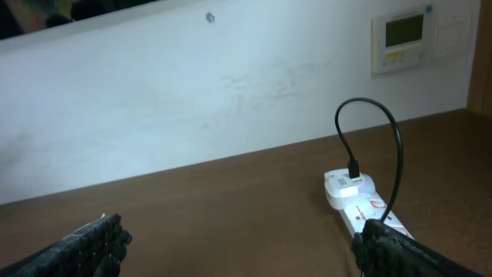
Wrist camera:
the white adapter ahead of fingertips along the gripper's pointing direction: 23.1 cm
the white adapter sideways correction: Right: 16.5 cm
